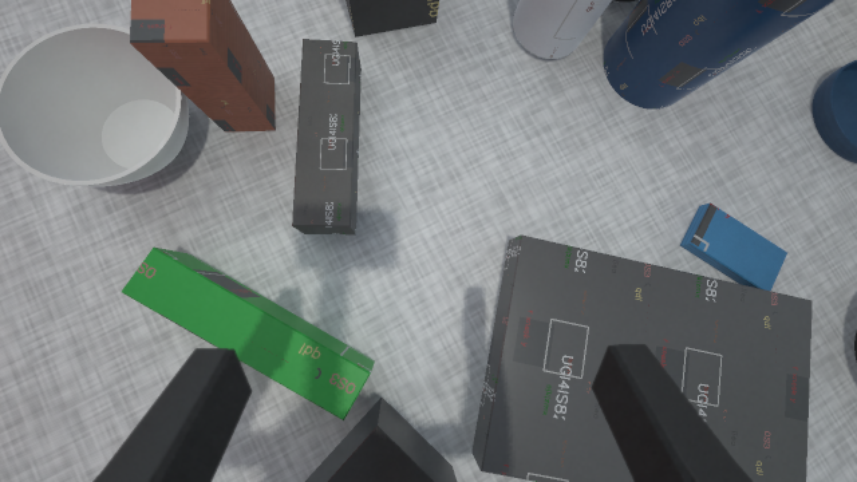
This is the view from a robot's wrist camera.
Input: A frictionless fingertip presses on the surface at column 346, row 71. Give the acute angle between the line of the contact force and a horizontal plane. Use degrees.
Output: 90 deg
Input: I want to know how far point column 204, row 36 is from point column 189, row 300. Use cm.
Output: 13 centimetres
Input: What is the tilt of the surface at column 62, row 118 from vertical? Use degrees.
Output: 32 deg
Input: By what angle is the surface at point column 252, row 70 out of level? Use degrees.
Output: 90 deg
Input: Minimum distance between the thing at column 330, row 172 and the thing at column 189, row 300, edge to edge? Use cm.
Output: 5 centimetres
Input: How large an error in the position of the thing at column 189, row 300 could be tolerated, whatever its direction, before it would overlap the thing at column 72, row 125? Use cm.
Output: 4 centimetres
